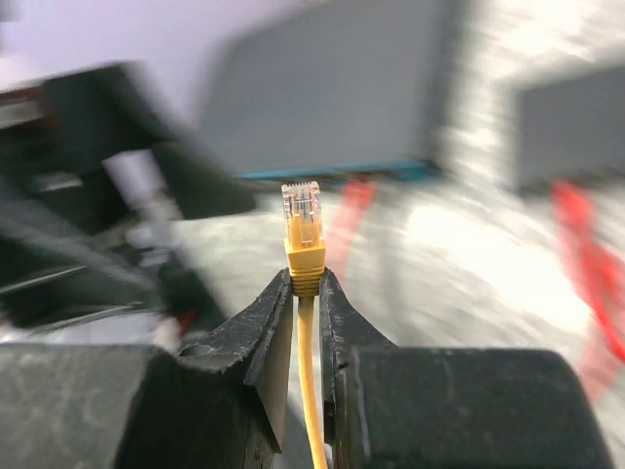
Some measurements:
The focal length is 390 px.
1. Given 0.3 m, is pixel [18, 78] nearer the camera than that? Return a boolean.
False
2. Estimate depth: pixel [523, 355]. (Unit: m) Just the number.
0.034
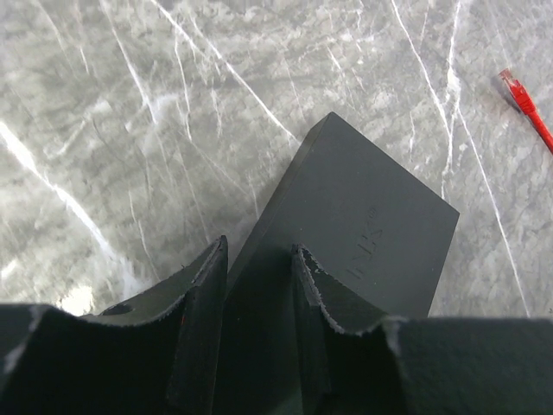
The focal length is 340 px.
3. Given 0.045 m, is pixel [416, 391] nearer the camera than that? Return a boolean.
True
4. Estimate depth: pixel [70, 167]. (Unit: m) Just the number.
0.148
